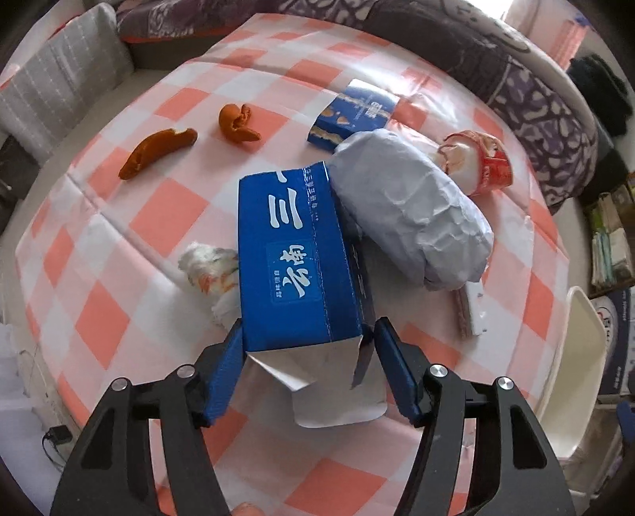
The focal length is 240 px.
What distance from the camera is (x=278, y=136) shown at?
20.3 cm

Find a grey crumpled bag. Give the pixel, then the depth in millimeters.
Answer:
[409,210], 107 millimeters

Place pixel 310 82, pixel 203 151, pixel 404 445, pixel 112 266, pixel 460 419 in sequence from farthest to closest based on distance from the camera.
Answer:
pixel 310 82, pixel 203 151, pixel 112 266, pixel 404 445, pixel 460 419

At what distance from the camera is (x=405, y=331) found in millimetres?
159

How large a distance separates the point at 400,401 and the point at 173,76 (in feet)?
1.43

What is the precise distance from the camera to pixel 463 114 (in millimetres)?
237

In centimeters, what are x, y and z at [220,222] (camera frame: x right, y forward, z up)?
(-7.0, 17.5, 3.1)

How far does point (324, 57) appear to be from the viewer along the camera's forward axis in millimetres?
246

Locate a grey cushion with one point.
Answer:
[60, 79]

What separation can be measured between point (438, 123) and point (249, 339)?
286 millimetres

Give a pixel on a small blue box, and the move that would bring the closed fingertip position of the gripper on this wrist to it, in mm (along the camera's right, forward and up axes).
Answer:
[353, 112], offset (38, 62, 173)

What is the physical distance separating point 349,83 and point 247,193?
183 mm

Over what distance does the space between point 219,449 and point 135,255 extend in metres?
0.16

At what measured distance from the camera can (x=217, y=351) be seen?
0.09 m

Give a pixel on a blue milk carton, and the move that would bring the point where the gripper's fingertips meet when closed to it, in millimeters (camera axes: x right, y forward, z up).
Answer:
(289,257), offset (-11, -8, 38)

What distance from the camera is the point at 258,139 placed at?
192 mm

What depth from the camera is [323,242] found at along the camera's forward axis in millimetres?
124

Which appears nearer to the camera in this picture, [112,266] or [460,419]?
[460,419]

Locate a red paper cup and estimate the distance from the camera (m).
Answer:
(476, 163), 0.140 m

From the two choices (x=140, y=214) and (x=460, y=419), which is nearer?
(x=460, y=419)

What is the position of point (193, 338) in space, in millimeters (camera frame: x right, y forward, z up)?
(-82, 149, -52)

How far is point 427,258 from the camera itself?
105 mm

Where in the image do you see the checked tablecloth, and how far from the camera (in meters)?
(158, 222), 0.172 meters
